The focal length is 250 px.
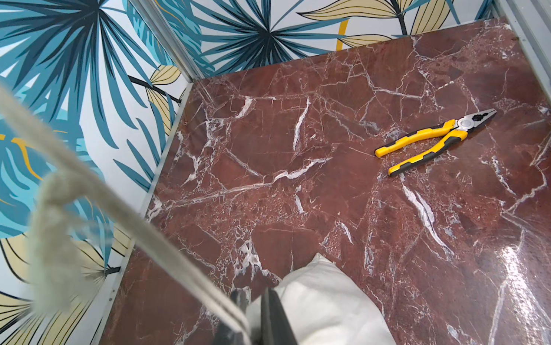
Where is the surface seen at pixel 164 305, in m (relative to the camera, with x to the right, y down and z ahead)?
(-0.196, 0.215, 0.430)

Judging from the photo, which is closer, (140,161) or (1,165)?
(1,165)

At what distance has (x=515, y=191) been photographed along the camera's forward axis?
1.208ft

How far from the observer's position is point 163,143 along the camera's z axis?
644 millimetres

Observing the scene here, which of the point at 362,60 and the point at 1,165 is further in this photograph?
the point at 362,60

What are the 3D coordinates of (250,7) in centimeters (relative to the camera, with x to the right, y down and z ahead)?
(-6.2, -36.7, 57.3)

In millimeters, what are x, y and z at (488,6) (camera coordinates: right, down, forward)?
(439, -324, 546)

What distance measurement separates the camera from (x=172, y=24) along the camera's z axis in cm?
62.3

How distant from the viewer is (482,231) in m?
0.358

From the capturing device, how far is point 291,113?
1.784ft

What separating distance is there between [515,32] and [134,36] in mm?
778

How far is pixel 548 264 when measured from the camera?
1.072ft

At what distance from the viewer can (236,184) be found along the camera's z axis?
502 millimetres

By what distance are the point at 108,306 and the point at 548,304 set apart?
66.0 cm

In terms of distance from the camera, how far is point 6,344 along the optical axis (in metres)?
0.337

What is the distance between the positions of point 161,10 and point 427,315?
0.772m

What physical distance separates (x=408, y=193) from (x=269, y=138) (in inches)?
10.51

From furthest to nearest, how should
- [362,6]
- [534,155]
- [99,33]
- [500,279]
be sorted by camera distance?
1. [362,6]
2. [99,33]
3. [534,155]
4. [500,279]

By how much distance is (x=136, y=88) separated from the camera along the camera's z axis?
56.5cm

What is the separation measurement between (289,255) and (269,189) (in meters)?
0.119

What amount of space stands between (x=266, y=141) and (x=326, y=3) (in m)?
0.322

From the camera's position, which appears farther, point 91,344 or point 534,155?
point 91,344

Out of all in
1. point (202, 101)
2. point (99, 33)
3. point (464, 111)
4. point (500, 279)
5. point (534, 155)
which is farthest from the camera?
point (202, 101)
